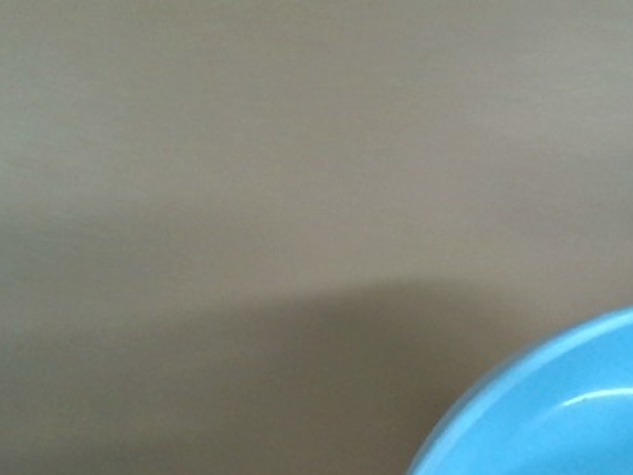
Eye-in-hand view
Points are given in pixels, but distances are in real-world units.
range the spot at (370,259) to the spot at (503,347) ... 6 centimetres
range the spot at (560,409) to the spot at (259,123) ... 15 centimetres
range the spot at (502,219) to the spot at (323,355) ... 8 centimetres
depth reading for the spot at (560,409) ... 18 centimetres
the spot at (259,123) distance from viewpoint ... 26 centimetres
